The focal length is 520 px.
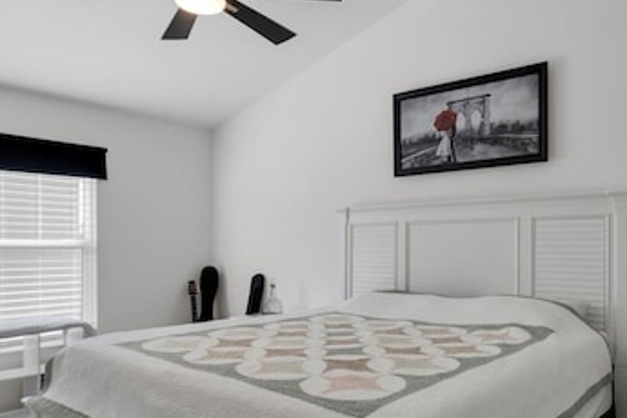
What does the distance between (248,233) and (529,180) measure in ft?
8.95

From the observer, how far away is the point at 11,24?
3397 mm

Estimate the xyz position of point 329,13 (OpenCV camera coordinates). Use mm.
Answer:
(140, -1370, 3823)

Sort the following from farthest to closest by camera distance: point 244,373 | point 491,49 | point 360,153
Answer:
point 360,153 > point 491,49 > point 244,373

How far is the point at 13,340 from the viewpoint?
3791mm

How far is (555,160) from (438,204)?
0.79 m

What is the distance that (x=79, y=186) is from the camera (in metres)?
4.54

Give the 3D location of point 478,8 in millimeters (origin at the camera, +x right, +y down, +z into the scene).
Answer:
(1107, -1311, 3445)

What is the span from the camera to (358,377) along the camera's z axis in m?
1.64

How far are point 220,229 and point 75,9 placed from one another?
2436 mm

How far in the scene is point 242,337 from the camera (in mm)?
2417

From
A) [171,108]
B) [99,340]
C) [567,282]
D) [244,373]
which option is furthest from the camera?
[171,108]

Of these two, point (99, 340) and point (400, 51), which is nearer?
point (99, 340)

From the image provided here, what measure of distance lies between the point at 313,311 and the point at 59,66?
2.47 metres

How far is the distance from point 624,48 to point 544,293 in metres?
1.43

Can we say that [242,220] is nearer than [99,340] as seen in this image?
No

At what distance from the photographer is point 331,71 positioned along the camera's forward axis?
4.35 m

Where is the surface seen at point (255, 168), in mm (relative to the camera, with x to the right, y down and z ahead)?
(-517, -360, 4956)

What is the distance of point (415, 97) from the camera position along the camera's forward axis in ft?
12.2

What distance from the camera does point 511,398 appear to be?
5.15 feet

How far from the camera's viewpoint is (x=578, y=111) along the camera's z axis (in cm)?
293

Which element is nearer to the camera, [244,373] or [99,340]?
[244,373]

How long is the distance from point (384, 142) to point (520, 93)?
1.09 metres
